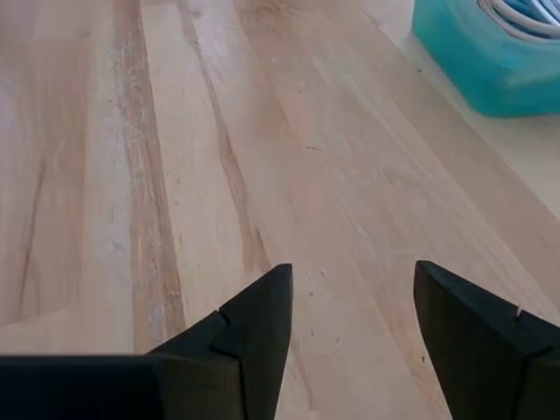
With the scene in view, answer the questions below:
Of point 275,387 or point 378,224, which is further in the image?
point 378,224

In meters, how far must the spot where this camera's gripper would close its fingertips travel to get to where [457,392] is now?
0.040

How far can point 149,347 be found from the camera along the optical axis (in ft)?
0.595

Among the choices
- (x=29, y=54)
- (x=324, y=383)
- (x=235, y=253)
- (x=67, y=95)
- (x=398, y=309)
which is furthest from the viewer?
(x=29, y=54)

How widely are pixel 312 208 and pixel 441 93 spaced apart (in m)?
0.180

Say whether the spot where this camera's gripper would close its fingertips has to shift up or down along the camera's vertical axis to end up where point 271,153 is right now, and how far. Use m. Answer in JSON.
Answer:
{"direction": "up", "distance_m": 0.059}

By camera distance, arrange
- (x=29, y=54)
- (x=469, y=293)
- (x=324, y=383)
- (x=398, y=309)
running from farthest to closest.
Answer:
(x=29, y=54)
(x=398, y=309)
(x=324, y=383)
(x=469, y=293)

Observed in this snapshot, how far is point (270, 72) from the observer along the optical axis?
0.335 metres

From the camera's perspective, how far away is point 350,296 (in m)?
0.197

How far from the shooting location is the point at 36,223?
0.748ft

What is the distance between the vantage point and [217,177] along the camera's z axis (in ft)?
0.827

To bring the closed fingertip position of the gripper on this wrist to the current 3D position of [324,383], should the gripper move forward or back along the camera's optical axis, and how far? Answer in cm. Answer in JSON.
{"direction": "forward", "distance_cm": 6.2}

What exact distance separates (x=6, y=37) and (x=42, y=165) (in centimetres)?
18.7

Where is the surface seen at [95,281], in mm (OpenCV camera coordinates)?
(-95, 37, 204)

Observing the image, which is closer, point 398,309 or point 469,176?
point 398,309

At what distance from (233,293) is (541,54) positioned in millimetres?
281

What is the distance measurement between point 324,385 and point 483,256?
12.1 cm

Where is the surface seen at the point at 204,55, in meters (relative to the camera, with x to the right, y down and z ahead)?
(-0.068, -0.141, 0.352)

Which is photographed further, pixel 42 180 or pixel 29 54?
pixel 29 54

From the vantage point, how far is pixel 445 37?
0.335m

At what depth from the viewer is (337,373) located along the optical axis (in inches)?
6.77

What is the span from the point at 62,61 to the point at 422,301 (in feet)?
1.194

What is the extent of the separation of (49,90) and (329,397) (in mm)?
305

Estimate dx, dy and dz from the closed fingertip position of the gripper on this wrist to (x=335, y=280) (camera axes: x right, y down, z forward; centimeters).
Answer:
(1.0, 1.9, 9.6)

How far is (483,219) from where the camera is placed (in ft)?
0.757

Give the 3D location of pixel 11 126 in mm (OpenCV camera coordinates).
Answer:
(-188, -59, 283)

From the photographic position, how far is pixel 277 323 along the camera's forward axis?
82 mm
